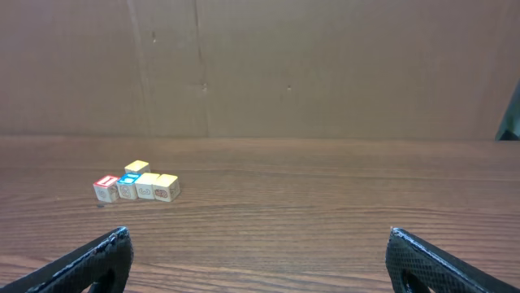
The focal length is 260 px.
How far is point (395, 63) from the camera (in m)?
0.55
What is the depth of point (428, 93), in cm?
56.7
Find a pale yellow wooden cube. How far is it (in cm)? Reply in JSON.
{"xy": [166, 188], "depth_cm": 40.8}
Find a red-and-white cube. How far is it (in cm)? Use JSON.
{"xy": [106, 188], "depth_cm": 41.1}
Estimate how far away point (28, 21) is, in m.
0.57
